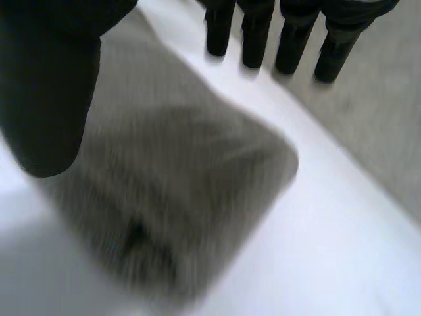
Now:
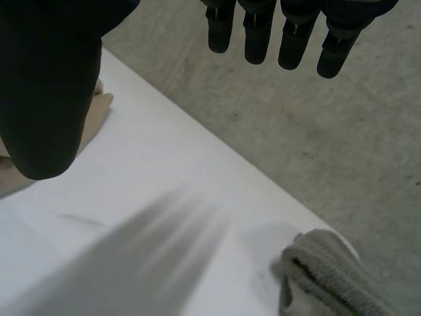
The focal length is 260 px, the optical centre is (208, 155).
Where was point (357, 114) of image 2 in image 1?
out of view
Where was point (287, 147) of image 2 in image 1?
[410, 152]
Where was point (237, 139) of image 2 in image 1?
[345, 132]
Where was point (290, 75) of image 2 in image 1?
out of view
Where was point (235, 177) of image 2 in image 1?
[343, 177]
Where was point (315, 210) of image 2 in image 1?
out of view
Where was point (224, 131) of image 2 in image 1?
[330, 121]
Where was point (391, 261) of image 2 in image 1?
out of view
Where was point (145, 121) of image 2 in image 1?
[253, 97]
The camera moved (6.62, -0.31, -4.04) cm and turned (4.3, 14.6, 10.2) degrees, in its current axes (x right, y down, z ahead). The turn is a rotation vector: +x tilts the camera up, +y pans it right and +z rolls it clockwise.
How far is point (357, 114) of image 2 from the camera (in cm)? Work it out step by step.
Same point in image 1: out of view, so can't triangulate
Depth ≈ 59.5 cm
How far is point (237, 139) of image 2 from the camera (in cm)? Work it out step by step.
Same point in image 1: (345, 132)
Lens distortion: small
Corrected for the turn = (345, 132) rotated by (-4.3, -14.6, -10.2) degrees = (265, 137)
Parallax in x = 265 - 237 = 28 px
Pixels from centre = 265 - 208 = 57 px
Depth = (focal length × move right - pixels from centre × move ahead) / parallax = (260 × 6.62 - 57 × (-4.04)) / 28 = (1721.2 - (-230.28)) / 28 = 1951.48 / 28 = 69.7 cm
